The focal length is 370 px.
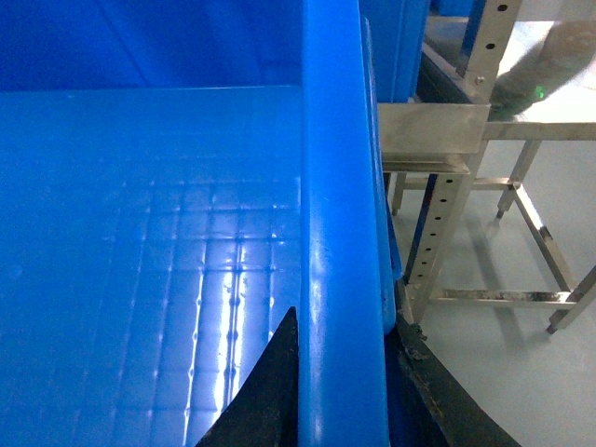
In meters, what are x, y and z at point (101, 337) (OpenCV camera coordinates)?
(-0.123, 0.064, 0.224)

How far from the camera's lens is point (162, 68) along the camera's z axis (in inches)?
10.68

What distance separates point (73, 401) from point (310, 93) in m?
0.223

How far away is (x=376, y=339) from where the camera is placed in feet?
0.226

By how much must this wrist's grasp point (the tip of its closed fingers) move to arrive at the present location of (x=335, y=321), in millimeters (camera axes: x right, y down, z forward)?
(-3, -6, -32)

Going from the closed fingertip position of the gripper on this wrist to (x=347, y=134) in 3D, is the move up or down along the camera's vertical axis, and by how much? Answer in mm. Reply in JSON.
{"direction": "up", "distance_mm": 45}

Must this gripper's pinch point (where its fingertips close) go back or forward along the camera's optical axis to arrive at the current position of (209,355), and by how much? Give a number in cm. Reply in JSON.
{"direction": "forward", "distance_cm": 11.3}

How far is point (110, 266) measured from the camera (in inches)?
9.52

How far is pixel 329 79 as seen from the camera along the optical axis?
90 millimetres

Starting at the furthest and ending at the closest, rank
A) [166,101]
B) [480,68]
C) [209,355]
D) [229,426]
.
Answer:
1. [480,68]
2. [166,101]
3. [209,355]
4. [229,426]

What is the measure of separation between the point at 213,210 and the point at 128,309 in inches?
3.23

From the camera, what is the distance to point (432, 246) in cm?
82.4

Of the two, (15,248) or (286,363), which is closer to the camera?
(286,363)

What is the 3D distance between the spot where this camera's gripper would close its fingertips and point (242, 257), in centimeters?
14.7

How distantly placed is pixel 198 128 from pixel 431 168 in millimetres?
393

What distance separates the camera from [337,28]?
0.314 feet

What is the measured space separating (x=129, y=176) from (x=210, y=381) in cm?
15.6

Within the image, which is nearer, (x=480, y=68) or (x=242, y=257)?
(x=242, y=257)

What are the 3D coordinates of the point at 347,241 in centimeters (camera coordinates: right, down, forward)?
(0.9, 0.2, 7.5)

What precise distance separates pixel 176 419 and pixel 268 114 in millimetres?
208

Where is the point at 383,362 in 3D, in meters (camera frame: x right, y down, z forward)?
(0.014, 0.024, 0.068)

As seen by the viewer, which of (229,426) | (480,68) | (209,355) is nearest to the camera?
(229,426)

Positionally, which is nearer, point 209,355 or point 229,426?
point 229,426

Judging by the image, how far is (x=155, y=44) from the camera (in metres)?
0.251

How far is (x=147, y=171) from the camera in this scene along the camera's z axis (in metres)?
0.269

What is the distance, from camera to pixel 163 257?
24.3 centimetres

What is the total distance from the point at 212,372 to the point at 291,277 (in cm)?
7.0
